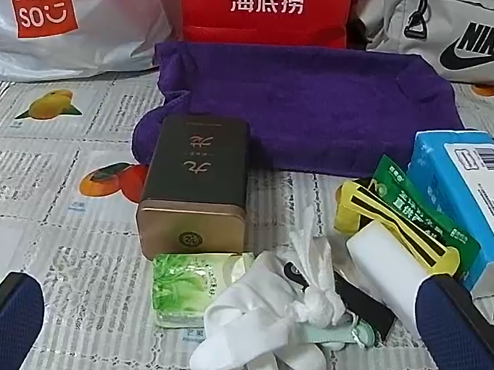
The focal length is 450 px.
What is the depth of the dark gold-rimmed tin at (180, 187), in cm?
34.1
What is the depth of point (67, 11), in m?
0.482
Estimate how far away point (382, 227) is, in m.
0.299
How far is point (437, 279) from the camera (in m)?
0.101
